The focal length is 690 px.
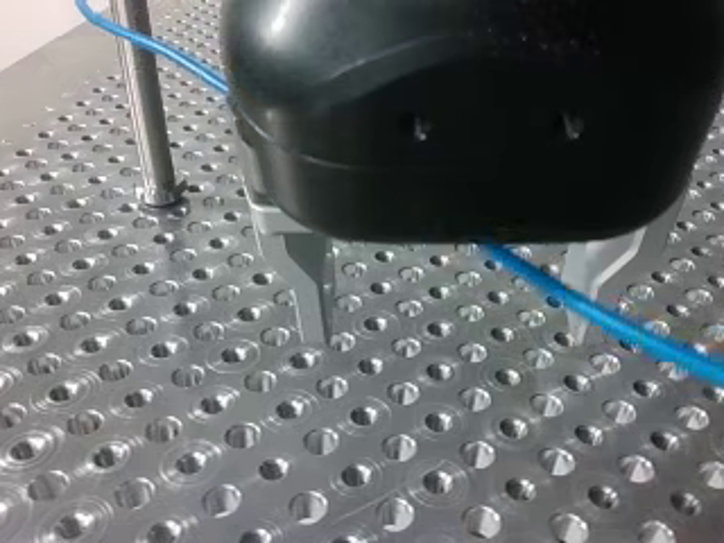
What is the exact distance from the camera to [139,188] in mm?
277

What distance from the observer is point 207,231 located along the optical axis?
0.26 m

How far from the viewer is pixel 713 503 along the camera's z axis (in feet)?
0.53

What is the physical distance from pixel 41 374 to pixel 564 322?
6.13 inches

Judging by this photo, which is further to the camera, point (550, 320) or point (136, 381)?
point (550, 320)

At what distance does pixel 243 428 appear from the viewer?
0.18m

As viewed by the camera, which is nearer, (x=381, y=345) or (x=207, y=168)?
(x=381, y=345)

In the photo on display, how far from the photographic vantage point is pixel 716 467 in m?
0.17

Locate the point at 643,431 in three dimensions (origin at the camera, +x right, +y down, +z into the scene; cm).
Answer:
(7.6, 4.3, 18.0)

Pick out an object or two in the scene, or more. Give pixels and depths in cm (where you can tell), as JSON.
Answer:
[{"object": "perforated table", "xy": [141, 431], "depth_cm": 17.7}, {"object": "thin blue cable", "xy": [639, 329]}, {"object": "upright post", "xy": [145, 102], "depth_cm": 25.4}]

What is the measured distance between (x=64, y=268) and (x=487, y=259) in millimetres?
146

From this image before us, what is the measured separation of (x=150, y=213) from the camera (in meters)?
0.27

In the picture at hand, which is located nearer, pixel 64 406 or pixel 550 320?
pixel 64 406

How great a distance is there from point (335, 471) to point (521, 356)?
7.0cm

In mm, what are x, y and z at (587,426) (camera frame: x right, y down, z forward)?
(61, 42, 182)

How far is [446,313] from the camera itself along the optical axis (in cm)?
22.2

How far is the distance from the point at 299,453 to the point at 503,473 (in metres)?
0.05

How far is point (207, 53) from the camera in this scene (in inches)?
17.02
